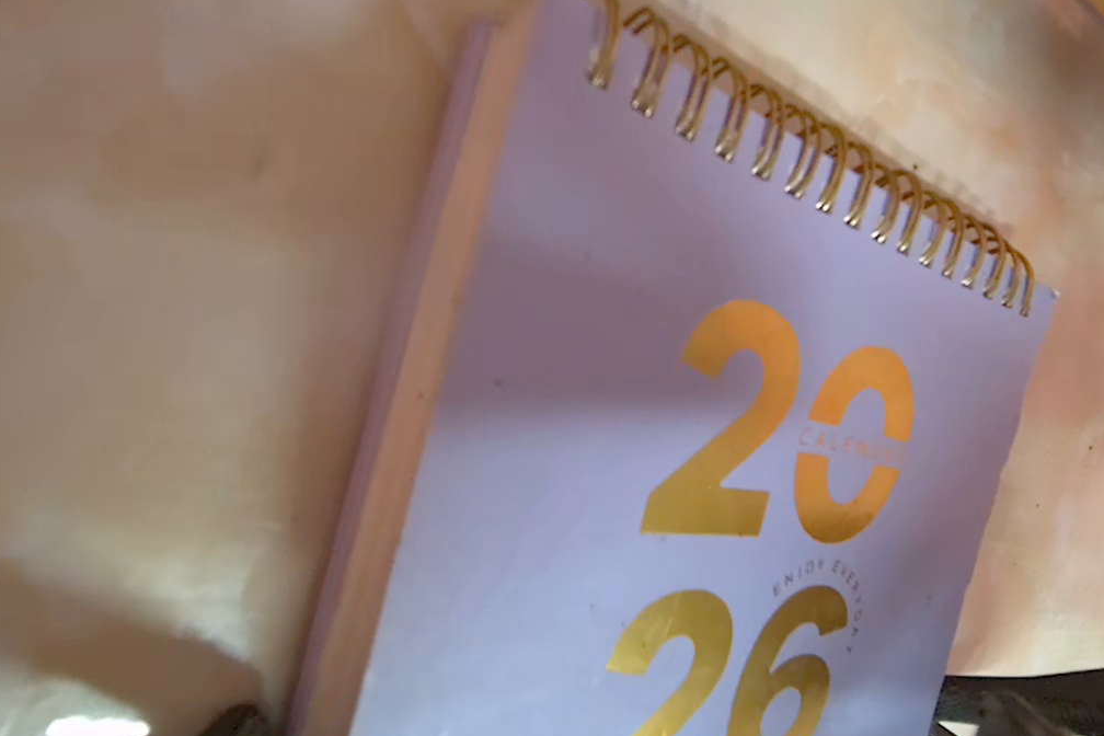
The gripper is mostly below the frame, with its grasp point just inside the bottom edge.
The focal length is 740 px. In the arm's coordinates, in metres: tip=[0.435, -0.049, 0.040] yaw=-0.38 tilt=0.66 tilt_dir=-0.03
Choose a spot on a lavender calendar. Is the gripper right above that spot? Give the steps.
Lavender calendar: pixel (665, 540)
Spot straight below the gripper: (526, 636)
Error right in the image ≈ 0.027 m
Error up in the image ≈ 0.006 m
Image right, in the arm's axes = (cos(yaw), sin(yaw)) = (cos(-0.38), sin(-0.38)) = (0.929, -0.371)
Image up, in the arm's axes = (-sin(yaw), cos(yaw)) = (0.371, 0.929)
Move = error right × image right + error up × image up = 0.027 × (0.929, -0.371) + 0.006 × (0.371, 0.929) = (0.027, -0.004) m
Goal = tip + move = (0.435, -0.049) + (0.027, -0.004) = (0.462, -0.053) m
Distance to move = √(0.027² + (-0.004)²) = 0.027 m
Lined up (within 0.02 m)? 0.027 ≥ 0.02, so no
